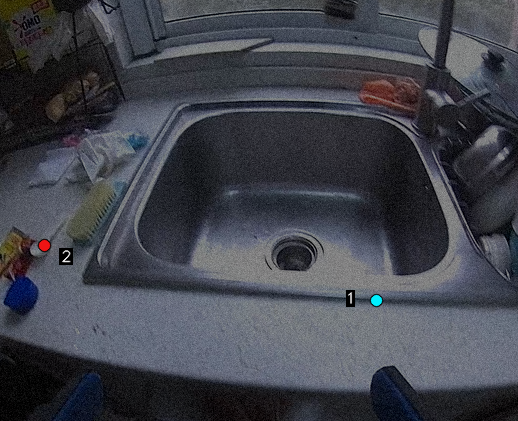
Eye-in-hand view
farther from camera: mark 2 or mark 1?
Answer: As for mark 2 and mark 1, the farther away is mark 2.
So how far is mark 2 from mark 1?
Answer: The segment joining mark 2 and mark 1 has a length of 0.39 meters.
